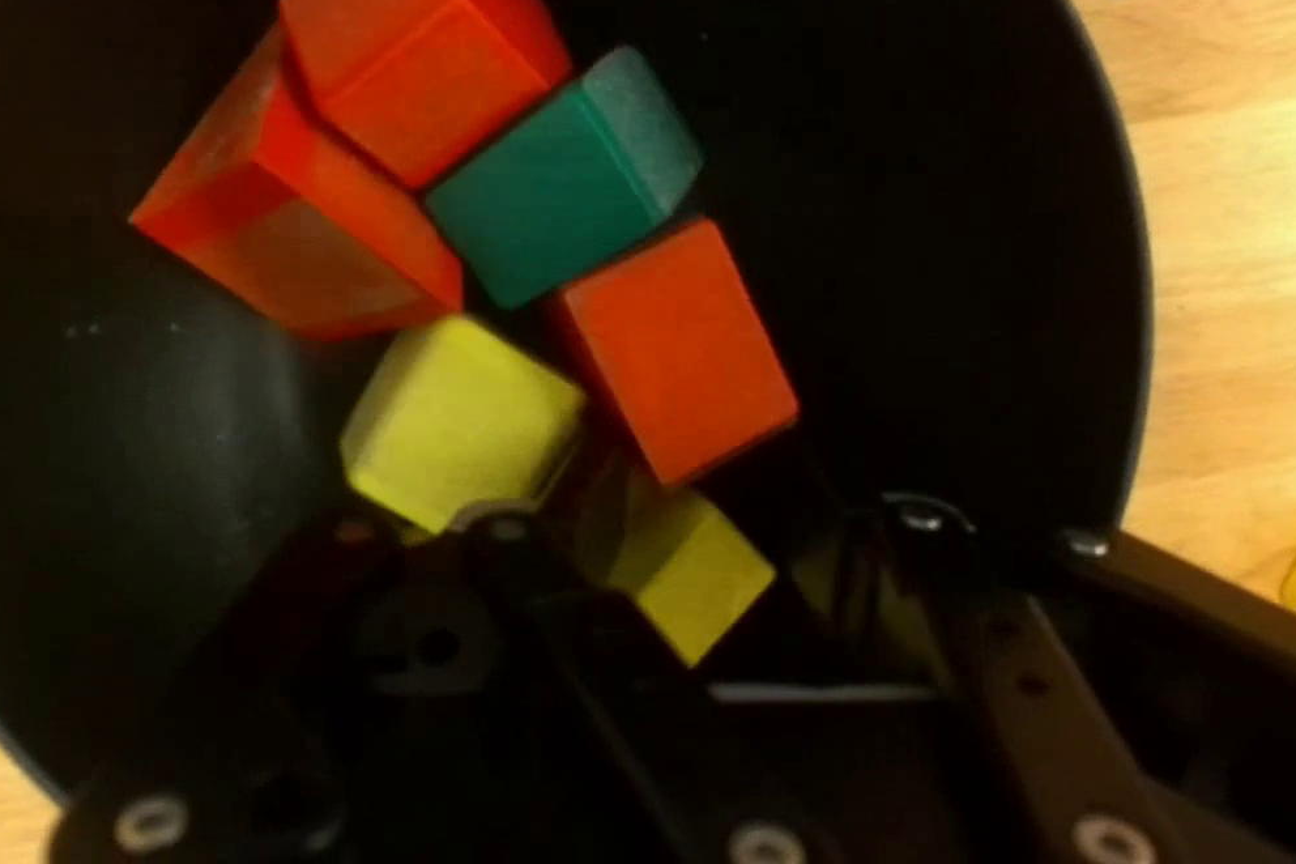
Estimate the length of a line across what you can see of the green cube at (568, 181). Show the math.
Physical span: about 2.4 cm
Edges: (523, 119), (621, 255)
Span in pixels = sqrt((621 - 523)^2 + (255 - 119)^2) = 168 px
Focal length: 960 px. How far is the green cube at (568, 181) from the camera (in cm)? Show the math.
Depth = focal length * physical span / span in pixels = 960 * 2.4 / 168 = 13.7 cm
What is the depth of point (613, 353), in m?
0.143
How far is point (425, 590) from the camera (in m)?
0.117
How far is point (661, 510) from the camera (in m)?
0.156
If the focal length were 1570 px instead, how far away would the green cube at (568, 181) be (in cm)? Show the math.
Depth = focal length * physical span / span in pixels = 1570 * 2.4 / 168 = 22.4 cm
